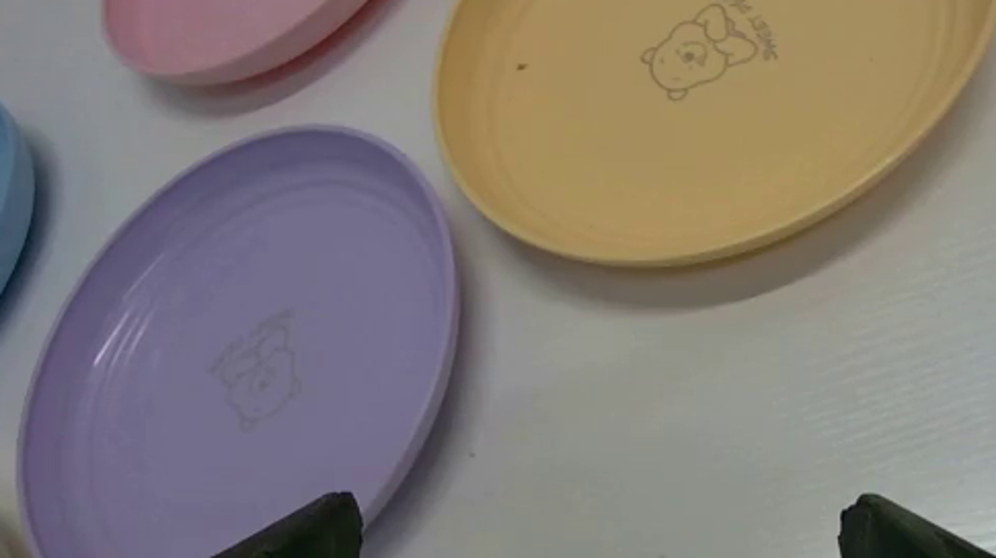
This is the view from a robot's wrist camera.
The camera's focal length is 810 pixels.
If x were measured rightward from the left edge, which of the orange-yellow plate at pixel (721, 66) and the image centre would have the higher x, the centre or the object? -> the object
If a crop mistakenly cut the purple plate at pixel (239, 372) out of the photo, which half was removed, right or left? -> left
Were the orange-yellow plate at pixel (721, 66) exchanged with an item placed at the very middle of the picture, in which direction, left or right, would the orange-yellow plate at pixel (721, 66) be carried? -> left
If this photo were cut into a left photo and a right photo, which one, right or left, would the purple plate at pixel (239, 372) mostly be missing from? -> right
